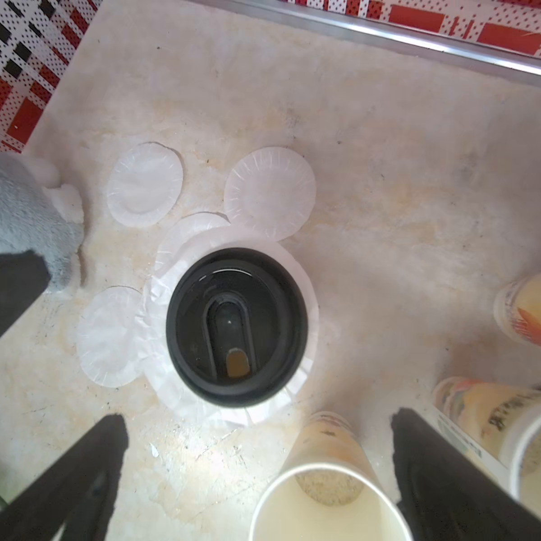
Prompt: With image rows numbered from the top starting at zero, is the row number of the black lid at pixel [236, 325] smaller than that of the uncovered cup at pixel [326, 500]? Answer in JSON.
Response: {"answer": "yes"}

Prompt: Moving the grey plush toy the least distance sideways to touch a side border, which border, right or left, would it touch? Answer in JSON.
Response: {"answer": "left"}

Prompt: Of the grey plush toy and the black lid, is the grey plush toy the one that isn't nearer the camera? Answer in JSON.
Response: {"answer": "yes"}

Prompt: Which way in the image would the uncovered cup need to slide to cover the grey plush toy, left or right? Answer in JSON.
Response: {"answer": "left"}

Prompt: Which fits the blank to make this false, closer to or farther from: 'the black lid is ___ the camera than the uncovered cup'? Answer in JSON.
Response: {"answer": "farther from"}

